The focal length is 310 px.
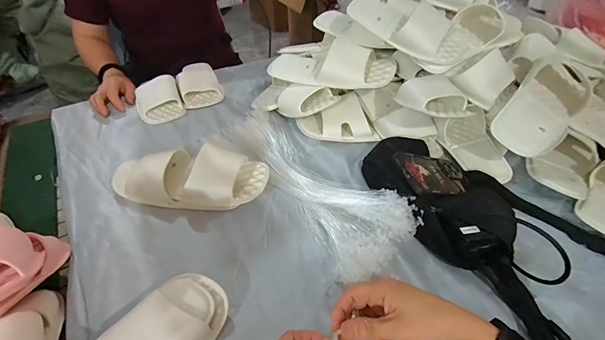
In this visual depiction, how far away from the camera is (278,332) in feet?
1.239

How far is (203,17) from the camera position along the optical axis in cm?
96.3

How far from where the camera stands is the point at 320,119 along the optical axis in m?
0.657

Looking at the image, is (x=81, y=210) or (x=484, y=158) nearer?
(x=81, y=210)

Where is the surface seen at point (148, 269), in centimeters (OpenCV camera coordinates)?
(-21.7, 14.0, 44.1)

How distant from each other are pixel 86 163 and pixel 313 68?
490mm

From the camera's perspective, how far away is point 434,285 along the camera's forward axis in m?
0.411

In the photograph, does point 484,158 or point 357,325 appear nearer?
point 357,325

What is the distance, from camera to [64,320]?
1.243ft

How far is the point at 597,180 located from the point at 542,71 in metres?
0.211

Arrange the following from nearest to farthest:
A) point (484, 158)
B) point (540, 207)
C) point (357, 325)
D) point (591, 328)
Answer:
point (357, 325) → point (591, 328) → point (540, 207) → point (484, 158)

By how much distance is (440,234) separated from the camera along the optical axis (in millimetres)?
428

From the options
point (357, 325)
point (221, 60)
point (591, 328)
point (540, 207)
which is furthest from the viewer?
point (221, 60)

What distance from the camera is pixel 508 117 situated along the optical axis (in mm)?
523

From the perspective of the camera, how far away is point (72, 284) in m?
0.418

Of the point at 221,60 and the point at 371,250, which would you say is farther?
the point at 221,60

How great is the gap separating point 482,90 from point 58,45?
6.152 feet

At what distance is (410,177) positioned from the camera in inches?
17.28

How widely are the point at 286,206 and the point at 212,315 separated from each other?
203 mm

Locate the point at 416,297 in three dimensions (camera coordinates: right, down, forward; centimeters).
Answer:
(10.9, 12.2, 29.9)

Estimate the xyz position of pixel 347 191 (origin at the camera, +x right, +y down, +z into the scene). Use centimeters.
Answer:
(7.1, 3.4, 49.7)

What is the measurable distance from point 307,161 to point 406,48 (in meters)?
0.287

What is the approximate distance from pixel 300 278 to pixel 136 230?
10.56 inches
